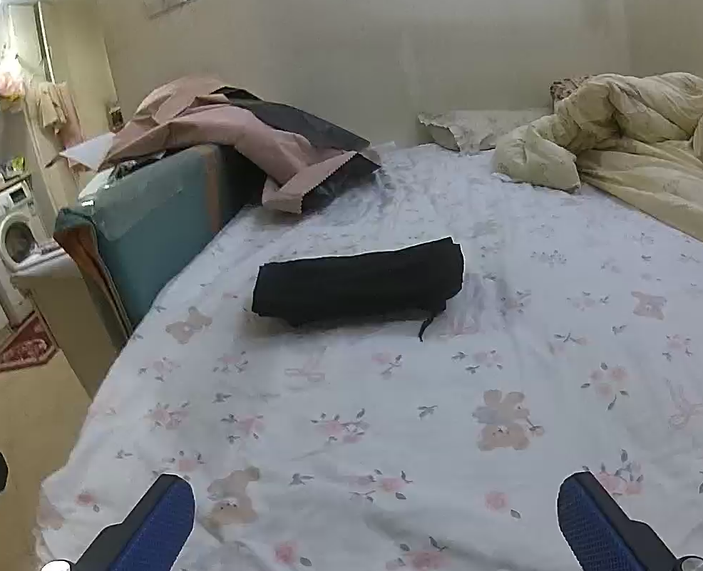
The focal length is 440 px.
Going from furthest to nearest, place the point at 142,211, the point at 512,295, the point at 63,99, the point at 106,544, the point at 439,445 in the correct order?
the point at 63,99 > the point at 142,211 > the point at 512,295 > the point at 439,445 > the point at 106,544

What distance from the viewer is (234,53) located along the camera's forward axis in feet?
4.779

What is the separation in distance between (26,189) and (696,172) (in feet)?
10.733

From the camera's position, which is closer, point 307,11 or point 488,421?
point 488,421

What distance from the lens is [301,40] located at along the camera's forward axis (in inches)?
56.53

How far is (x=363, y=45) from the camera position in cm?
144.2

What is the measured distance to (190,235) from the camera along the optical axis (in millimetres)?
792

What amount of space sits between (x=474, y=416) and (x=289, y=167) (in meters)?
0.752

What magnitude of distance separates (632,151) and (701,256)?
0.401m

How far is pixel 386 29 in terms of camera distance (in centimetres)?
141.3

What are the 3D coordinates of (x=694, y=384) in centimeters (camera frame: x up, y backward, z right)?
(-8.2, -32.1, 33.0)

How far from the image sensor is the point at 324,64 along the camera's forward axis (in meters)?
1.480

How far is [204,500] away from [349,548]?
5.23 inches

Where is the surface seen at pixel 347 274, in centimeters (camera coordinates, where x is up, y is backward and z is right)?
(1.4, -54.9, -0.5)

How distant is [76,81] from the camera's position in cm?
259.7

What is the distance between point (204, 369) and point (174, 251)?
0.988 ft

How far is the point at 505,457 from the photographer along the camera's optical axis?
321 millimetres

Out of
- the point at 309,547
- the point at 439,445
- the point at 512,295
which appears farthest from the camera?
the point at 512,295

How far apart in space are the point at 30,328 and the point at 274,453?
7.921ft

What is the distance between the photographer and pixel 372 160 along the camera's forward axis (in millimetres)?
1209

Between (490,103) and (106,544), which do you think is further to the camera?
(490,103)

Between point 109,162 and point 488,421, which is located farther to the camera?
point 109,162

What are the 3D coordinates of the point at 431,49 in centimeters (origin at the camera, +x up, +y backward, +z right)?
(88.2, -143.7, 27.6)
